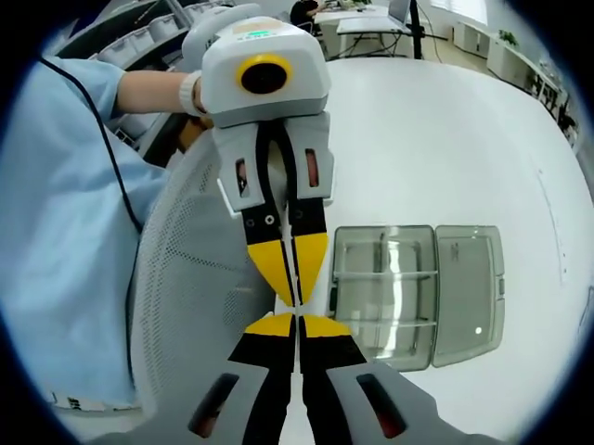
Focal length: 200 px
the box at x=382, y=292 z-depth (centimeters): 21
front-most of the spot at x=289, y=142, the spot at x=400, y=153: spot at x=289, y=142
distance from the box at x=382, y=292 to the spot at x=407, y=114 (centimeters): 34
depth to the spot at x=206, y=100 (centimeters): 8
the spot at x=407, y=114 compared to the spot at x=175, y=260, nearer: spot at x=175, y=260
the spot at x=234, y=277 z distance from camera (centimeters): 26
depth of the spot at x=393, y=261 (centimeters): 22
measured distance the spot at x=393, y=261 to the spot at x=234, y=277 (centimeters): 22
